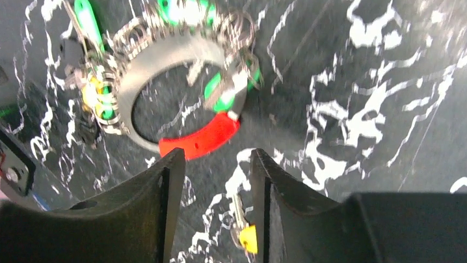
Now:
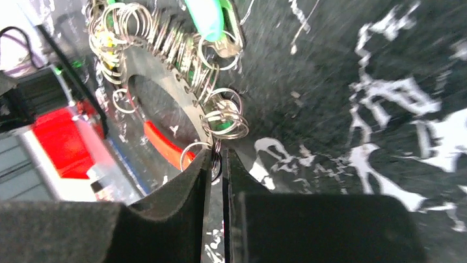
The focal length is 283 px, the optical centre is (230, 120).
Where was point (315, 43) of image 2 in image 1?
[286, 86]
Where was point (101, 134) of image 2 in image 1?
[22, 190]
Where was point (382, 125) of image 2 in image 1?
[323, 127]
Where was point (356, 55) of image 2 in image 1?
[309, 91]
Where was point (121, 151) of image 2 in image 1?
[52, 205]
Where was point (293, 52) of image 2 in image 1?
[272, 91]
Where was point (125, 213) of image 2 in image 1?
on the gripper
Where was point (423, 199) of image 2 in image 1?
[346, 164]
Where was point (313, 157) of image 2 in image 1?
[282, 155]
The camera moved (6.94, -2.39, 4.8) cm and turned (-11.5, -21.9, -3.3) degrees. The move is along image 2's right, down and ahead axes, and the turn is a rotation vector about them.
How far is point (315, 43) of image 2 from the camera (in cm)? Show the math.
Same point in image 1: (286, 86)
Lens distortion: small
Corrected for the turn = (286, 86) rotated by (11.5, 21.9, 3.3) degrees = (426, 21)
Shift in x = 426 − 315 = 111 px
Pixels from centre = 426 − 230 = 196 px
Depth = (focal length × move right − pixels from centre × move ahead) / shift = (283 × 6.94 − 196 × 4.8) / 111 = (1964.02 − 940.8) / 111 = 1023.22 / 111 = 9.2 cm
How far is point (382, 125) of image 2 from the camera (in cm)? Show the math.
Same point in image 1: (323, 127)
Lens distortion: small
Corrected for the turn = (323, 127) rotated by (11.5, 21.9, 3.3) degrees = (472, 74)
Shift in x = 472 − 382 = 90 px
Pixels from centre = 472 − 230 = 242 px
Depth = (focal length × move right − pixels from centre × move ahead) / shift = (283 × 6.94 − 242 × 4.8) / 90 = (1964.02 − 1161.6) / 90 = 802.42 / 90 = 8.9 cm
